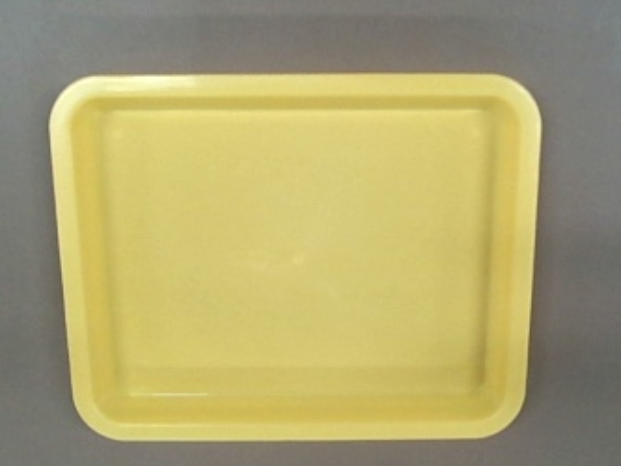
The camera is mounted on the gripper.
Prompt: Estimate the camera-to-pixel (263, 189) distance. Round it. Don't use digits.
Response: twenty-one inches

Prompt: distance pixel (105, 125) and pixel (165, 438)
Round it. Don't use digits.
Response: nine inches

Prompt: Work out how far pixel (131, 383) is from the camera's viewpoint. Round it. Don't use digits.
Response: twenty-two inches

